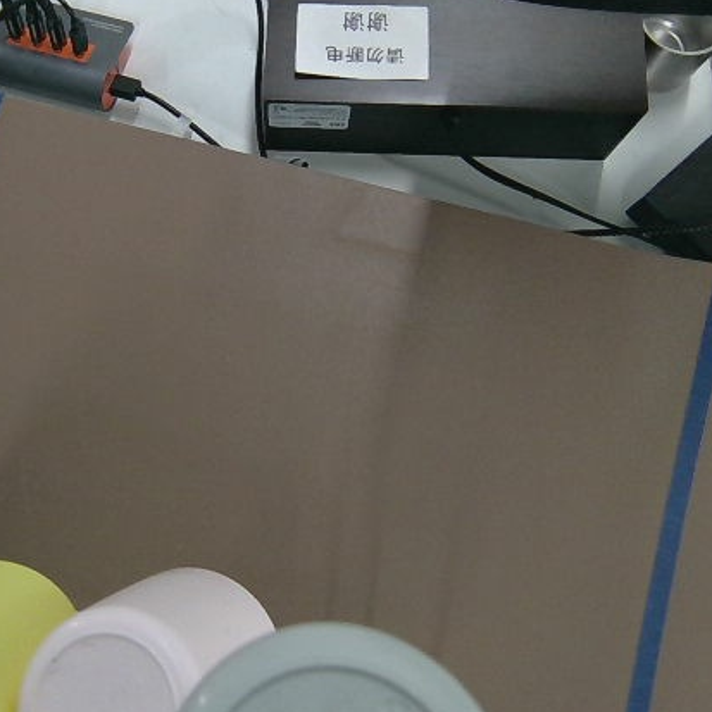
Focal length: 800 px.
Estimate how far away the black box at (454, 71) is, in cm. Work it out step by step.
True span ≈ 22.6 cm
Edges: (263, 67), (646, 77)
Span in the image = √((646 − 263)² + (77 − 67)²) = 383 px
Distance from the camera = focal length × true span ÷ span in the image = 800 × 22.6 ÷ 383 = 47.2 cm
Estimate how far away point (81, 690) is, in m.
0.227
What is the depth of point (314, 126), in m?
0.500
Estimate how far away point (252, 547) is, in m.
0.386
